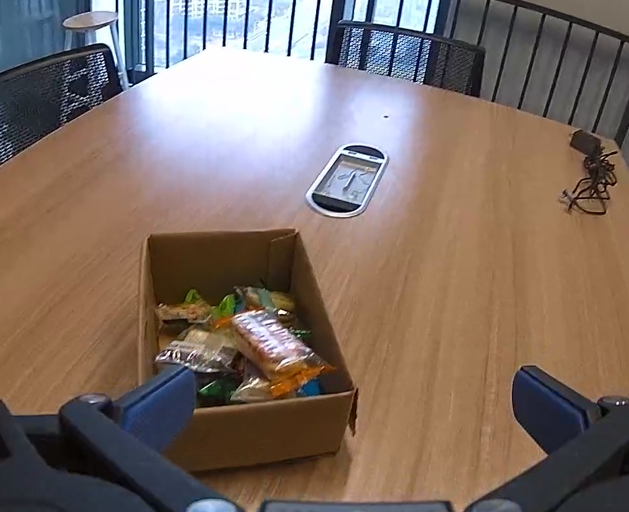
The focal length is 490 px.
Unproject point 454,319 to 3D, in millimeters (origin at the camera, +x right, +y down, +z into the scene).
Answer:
(164, 75, 557)

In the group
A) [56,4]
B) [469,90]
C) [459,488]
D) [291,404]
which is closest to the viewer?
[291,404]

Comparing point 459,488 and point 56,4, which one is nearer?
point 459,488

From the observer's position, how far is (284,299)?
0.482 meters

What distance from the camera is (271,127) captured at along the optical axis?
92.8 cm

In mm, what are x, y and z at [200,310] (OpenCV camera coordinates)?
(-111, 52, 465)

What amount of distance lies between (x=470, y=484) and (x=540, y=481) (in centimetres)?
37.7

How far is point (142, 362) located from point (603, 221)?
79.6 centimetres

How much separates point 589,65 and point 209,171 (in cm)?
172.1

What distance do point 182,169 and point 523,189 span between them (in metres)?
0.602

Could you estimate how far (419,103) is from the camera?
111.3cm

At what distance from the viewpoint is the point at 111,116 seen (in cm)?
92.8

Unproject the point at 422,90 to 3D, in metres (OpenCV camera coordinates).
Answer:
(0.274, -0.428, 1.193)

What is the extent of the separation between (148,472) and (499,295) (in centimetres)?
59.2

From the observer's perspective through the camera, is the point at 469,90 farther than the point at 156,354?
Yes

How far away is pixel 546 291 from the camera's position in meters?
0.612

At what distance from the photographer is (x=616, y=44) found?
1589 millimetres

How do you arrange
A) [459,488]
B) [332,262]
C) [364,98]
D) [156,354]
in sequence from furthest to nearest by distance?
[364,98] → [332,262] → [156,354] → [459,488]

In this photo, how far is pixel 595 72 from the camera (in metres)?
1.692

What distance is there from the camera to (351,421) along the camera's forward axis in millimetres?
373

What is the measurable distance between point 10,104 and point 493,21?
69.60 inches

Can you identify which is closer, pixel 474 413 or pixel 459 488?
pixel 459 488

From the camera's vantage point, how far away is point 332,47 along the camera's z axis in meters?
1.388
